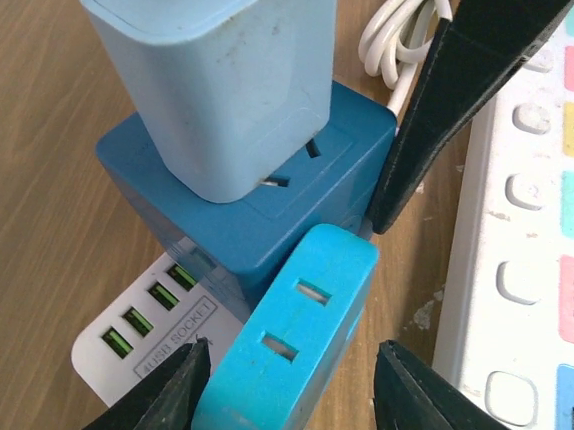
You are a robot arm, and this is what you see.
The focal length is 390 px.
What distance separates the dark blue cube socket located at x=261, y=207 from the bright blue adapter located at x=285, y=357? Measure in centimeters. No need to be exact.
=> 3 cm
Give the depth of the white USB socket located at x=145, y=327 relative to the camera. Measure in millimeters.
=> 153 mm
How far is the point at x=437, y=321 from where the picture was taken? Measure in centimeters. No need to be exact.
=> 17 cm
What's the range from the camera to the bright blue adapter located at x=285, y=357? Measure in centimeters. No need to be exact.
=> 8 cm
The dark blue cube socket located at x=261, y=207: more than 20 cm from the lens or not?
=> No
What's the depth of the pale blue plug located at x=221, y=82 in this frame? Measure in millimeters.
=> 62 mm
